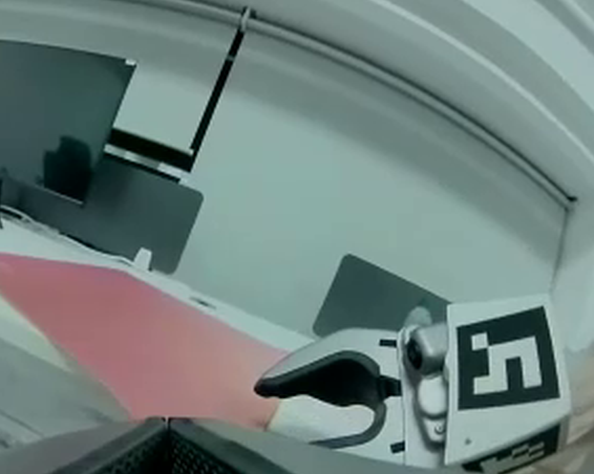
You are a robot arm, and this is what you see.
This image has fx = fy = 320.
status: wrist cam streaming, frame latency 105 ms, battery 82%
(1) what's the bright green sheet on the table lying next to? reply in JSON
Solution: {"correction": "the sheet on the table is pinkish red, not bright green", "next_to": "the white and black device with the square marker"}
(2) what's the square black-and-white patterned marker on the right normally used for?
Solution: It's normally used so a camera can identify it and track its position and orientation.
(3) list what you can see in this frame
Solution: I can see a dark screen, grey panels, a pinkish-red sheet on a table, a white and black device with a square marker, a pale wall, and dark gripper parts at the bottom edge.
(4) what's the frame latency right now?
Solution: The frame latency is 105 ms.
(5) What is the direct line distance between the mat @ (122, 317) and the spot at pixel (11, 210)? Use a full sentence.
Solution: In the real scene, the mat @ (122, 317) and the spot at pixel (11, 210) are separated by 65.0 cm, point to point.
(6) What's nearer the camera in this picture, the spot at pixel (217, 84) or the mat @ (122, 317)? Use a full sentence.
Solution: Of the spot at pixel (217, 84) and the mat @ (122, 317), the shallower in depth is the mat @ (122, 317).
